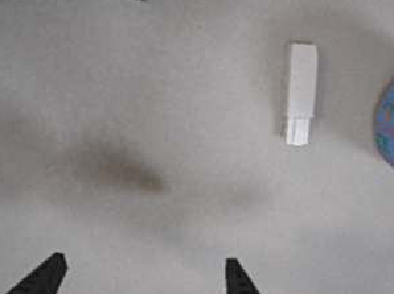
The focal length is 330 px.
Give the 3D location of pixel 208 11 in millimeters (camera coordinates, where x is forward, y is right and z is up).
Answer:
(154, 5, 69)

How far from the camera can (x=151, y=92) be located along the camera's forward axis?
0.169 meters

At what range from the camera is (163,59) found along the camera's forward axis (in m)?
0.163

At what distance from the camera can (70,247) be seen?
20.6cm

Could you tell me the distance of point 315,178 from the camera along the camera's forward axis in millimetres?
187

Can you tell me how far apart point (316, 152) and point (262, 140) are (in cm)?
3.4

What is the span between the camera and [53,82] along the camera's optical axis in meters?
0.167

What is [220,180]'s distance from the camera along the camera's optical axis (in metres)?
0.187

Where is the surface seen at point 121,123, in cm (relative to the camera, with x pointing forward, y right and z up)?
(17.5, -4.2, 1.3)

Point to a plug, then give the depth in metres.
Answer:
(299, 91), 0.156 metres

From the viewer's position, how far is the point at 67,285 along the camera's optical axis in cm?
21.9

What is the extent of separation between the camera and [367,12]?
152mm
